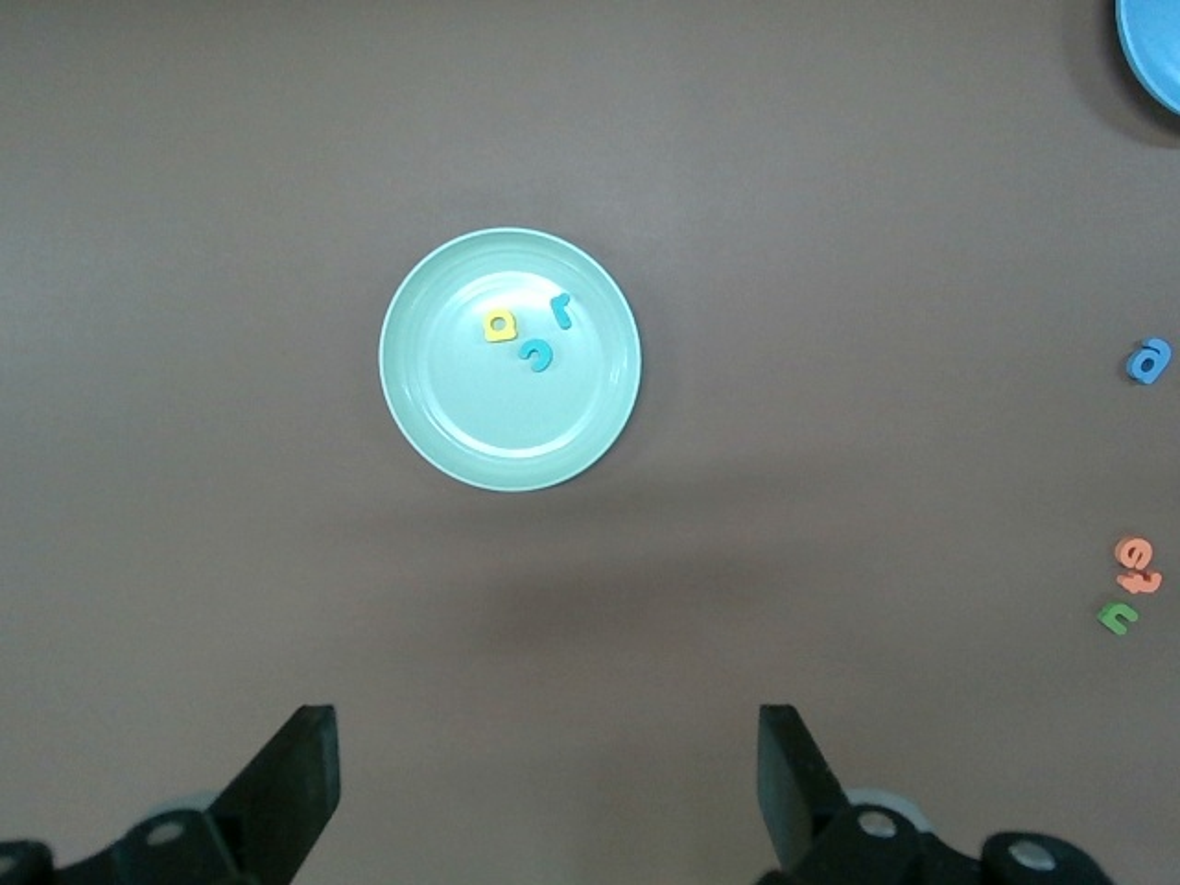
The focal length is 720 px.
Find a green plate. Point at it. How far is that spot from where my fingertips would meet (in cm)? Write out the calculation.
Where the fingertips would meet: pixel (550, 720), depth ~ 16.4 cm
Green plate: pixel (519, 413), depth ~ 55.8 cm
Ahead = object depth - fingertip depth = 55.8 - 16.4 = 39.4 cm
Right of the fingertips ~ -4.9 cm
Down from the fingertips ~ -9.1 cm
Total distance = sqrt(ahead**2 + right**2 + down**2) = sqrt(39.4**2 + (-4.9)**2 + (-9.1)**2) = 40.7 cm
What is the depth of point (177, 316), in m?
0.556
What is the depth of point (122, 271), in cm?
55.0
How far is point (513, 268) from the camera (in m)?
0.538
